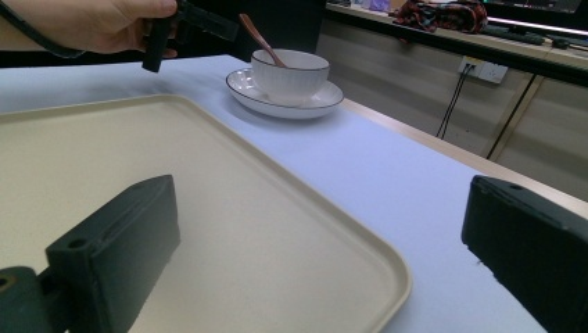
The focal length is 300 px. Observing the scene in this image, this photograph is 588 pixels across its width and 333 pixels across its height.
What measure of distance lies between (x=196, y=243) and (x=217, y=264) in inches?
0.98

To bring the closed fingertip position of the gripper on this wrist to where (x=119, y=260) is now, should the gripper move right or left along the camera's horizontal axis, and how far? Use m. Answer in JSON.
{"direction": "left", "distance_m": 0.044}

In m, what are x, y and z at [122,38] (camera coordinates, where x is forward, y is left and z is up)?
(0.388, 0.222, 0.166)

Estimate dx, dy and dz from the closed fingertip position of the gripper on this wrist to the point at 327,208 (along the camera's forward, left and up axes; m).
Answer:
(0.149, -0.021, -0.030)

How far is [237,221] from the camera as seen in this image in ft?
0.80

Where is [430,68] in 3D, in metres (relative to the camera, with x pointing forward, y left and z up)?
(1.415, -0.646, 0.459)

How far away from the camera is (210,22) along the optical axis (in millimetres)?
384

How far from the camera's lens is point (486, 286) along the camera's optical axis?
0.22 meters

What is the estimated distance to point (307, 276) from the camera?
207 millimetres

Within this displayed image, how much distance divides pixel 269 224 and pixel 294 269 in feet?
0.15

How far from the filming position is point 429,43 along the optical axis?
1.12 m

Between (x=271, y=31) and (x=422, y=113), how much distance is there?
86.1 centimetres

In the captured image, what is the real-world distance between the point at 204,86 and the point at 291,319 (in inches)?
16.28

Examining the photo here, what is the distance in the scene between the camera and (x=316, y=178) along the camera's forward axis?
12.41 inches

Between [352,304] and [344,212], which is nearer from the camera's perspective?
[352,304]

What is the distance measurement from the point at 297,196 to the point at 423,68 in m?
1.41

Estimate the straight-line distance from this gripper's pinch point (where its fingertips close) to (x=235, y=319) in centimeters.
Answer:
11.4

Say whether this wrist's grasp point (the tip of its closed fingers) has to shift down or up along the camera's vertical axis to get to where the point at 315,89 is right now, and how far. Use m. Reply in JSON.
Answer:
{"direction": "up", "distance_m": 0.116}

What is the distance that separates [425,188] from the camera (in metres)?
0.33

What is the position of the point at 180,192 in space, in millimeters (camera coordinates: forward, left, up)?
(264, 98, -23)

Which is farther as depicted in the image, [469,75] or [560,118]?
[469,75]

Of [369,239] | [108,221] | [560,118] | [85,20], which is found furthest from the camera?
[560,118]

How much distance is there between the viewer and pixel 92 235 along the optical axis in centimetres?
5.7

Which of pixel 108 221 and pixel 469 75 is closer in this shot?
pixel 108 221

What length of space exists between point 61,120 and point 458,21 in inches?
58.33

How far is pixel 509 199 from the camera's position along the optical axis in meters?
0.07

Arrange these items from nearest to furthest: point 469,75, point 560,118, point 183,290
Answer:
point 183,290, point 560,118, point 469,75
